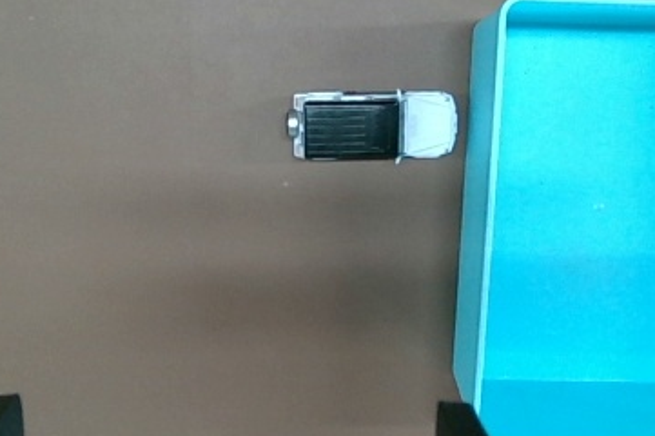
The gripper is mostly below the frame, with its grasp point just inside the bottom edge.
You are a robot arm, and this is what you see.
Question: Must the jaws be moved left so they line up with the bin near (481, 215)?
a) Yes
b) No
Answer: b) No

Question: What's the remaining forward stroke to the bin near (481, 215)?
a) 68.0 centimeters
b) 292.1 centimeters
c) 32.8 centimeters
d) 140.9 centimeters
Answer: c) 32.8 centimeters

